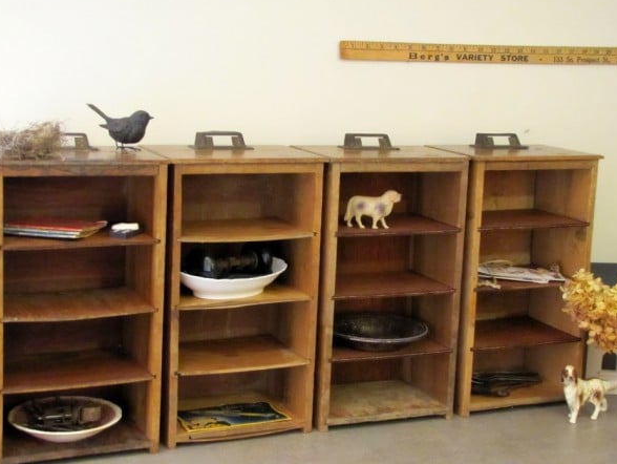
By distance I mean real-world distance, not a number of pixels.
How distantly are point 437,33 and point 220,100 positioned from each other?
0.93 metres

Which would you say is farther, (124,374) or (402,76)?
(402,76)

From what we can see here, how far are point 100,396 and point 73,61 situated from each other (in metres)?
1.17

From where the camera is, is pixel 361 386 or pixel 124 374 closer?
pixel 124 374

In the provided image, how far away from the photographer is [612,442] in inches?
143

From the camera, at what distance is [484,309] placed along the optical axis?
165 inches

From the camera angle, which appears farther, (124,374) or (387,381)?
(387,381)

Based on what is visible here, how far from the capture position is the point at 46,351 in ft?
11.6

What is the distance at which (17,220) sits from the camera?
3294mm

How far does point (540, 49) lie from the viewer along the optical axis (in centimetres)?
423

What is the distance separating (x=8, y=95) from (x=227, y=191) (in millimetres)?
825

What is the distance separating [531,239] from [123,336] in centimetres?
170

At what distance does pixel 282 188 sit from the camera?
12.3ft

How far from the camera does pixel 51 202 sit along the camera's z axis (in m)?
3.46

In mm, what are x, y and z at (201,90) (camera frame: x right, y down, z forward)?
(-381, -505, 3699)

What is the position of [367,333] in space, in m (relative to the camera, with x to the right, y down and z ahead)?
(0.23, 0.39, 3.96)

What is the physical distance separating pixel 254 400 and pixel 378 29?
147cm

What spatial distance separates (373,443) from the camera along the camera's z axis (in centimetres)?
355

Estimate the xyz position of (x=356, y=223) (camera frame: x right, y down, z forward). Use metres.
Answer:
(0.17, -0.03, 3.75)

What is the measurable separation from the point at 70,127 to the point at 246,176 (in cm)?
65

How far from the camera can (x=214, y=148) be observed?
140 inches
